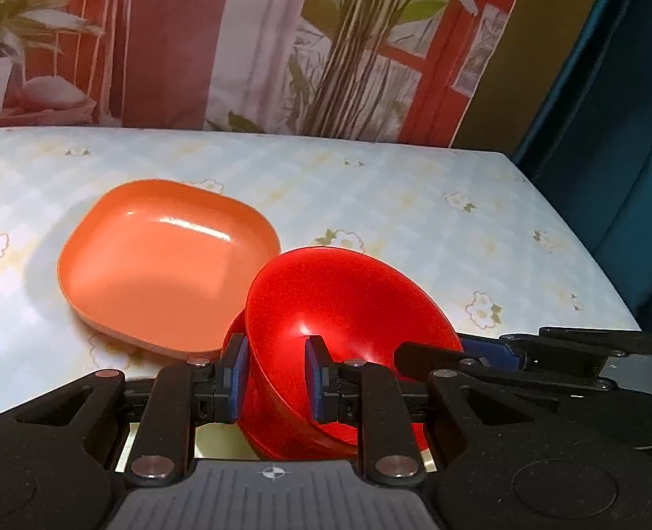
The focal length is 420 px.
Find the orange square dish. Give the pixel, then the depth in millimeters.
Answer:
[166, 259], 300 millimeters

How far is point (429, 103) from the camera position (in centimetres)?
58.5

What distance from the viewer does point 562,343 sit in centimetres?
18.4

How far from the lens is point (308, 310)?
22.4 centimetres

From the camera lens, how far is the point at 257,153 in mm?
448

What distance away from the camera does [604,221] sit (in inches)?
20.69

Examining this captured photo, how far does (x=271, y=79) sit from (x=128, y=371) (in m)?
0.42

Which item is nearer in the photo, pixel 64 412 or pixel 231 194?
pixel 64 412

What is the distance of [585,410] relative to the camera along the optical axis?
0.11 metres

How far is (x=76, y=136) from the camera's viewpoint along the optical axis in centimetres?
37.9

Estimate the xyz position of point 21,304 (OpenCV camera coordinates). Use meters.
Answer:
(-0.215, 0.031, 0.236)

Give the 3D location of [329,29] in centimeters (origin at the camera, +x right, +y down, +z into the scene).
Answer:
(1.1, -29.8, 46.7)

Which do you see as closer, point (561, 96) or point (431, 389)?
point (431, 389)

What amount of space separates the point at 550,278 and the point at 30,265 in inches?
21.30

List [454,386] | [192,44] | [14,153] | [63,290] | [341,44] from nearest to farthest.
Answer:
[454,386]
[63,290]
[14,153]
[192,44]
[341,44]

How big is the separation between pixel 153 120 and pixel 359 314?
0.43m

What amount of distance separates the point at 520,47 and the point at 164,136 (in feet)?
1.88

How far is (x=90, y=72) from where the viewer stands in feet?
1.36
